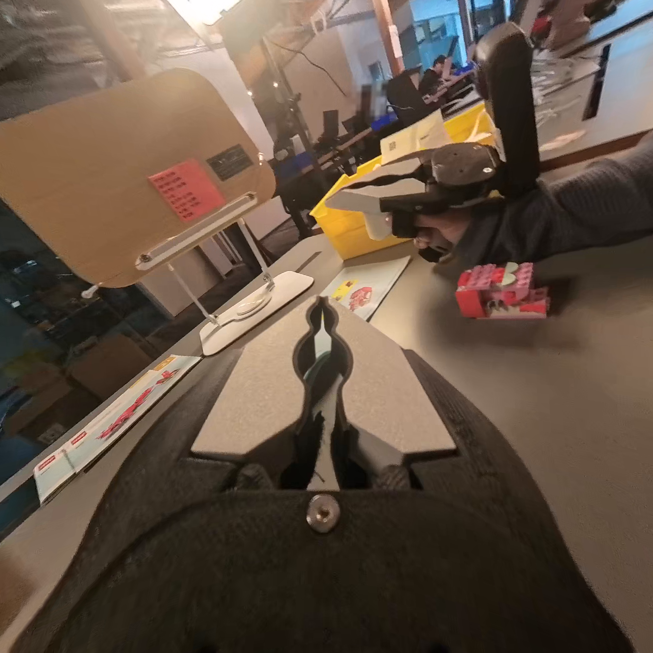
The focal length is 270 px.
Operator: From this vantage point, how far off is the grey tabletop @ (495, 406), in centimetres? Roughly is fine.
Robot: Around 17 cm
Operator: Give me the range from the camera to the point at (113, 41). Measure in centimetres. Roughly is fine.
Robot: Around 212 cm
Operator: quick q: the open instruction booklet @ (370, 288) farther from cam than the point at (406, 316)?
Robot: Yes
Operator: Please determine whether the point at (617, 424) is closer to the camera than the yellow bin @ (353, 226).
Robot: Yes
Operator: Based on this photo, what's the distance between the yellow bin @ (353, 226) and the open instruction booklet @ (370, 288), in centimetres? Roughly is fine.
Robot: Around 13 cm
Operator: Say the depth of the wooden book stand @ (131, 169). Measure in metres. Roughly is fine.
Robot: Around 0.40 m
